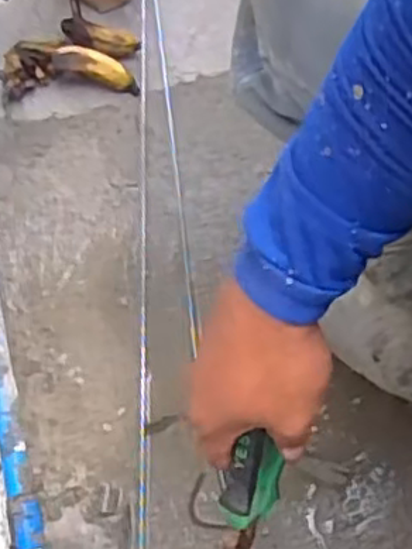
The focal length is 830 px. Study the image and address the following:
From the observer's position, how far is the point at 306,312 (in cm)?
43.2

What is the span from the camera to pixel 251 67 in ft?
1.79

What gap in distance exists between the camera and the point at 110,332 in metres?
0.85

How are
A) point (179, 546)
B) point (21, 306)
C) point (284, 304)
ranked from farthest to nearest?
point (21, 306) → point (179, 546) → point (284, 304)

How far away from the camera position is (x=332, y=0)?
0.45 metres

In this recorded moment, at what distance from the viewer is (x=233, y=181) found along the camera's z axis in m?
0.90

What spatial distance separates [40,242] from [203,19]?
0.33 metres

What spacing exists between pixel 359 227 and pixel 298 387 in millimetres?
99

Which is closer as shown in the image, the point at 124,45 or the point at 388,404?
the point at 388,404

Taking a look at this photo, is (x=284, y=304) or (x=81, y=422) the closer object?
(x=284, y=304)

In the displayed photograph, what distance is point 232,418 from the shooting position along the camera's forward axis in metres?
0.47

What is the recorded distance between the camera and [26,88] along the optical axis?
0.95 metres

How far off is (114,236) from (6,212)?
0.12 m

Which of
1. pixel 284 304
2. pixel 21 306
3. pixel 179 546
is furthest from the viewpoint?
pixel 21 306

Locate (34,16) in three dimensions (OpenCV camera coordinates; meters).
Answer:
(-0.213, -0.321, 1.018)

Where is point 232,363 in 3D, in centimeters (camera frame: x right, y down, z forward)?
(1.4, 4.7, 45.3)

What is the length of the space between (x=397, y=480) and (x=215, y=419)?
1.146 feet

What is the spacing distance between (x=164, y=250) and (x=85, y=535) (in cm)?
28.0

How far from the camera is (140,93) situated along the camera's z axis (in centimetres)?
94.7

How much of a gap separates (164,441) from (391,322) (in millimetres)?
253

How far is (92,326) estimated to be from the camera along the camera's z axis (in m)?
0.85

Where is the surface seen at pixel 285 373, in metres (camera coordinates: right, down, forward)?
(0.043, 0.052, 0.448)

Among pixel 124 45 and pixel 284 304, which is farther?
pixel 124 45
